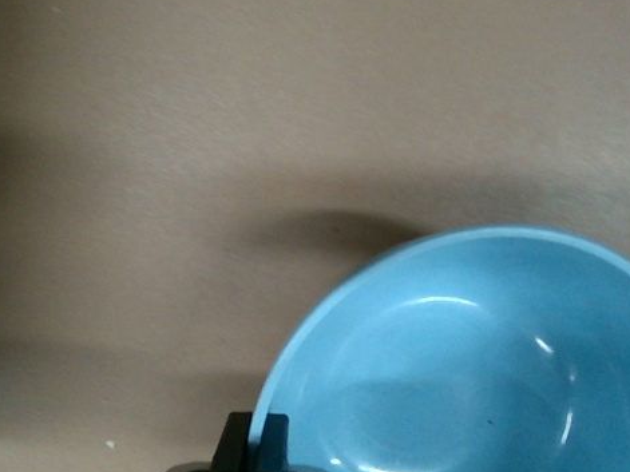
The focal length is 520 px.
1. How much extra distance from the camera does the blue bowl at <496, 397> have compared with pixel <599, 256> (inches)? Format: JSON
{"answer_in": 1.5}
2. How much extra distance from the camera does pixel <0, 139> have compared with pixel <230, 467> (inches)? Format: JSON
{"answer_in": 2.2}
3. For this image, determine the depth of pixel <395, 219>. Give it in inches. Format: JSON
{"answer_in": 7.4}
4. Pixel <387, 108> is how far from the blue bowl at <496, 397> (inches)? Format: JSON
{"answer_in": 4.2}
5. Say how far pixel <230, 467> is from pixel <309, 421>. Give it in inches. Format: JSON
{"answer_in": 2.0}
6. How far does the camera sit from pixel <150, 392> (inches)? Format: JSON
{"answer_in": 7.6}
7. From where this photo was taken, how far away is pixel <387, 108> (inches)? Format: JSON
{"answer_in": 7.2}
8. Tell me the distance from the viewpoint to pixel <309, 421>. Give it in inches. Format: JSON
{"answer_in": 6.8}
